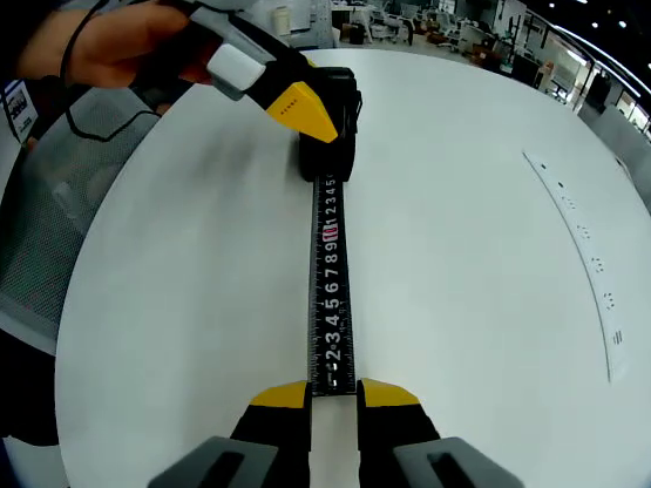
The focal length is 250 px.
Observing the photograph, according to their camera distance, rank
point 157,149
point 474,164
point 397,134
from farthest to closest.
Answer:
point 157,149 → point 397,134 → point 474,164

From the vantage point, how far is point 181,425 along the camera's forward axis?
0.110 metres

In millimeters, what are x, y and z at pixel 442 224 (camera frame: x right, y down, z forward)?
(92, -16, 180)

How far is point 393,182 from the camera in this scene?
0.205 metres

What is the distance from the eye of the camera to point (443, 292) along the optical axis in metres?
0.150

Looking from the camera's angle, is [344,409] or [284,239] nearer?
[344,409]

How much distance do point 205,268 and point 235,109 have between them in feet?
0.847

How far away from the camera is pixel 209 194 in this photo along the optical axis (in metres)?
0.212

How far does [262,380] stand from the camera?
0.419ft

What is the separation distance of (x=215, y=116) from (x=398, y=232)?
1.012 ft

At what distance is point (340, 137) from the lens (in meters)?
0.171

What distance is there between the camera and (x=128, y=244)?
191mm

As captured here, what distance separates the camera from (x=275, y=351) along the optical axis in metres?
0.137

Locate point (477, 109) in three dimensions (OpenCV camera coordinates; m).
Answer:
(0.236, -0.220, 0.298)

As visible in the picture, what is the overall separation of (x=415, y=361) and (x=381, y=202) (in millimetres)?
122

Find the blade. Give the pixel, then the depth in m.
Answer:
[332,292], 0.134 m

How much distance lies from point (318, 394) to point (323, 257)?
0.255 ft

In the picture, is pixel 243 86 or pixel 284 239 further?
pixel 284 239
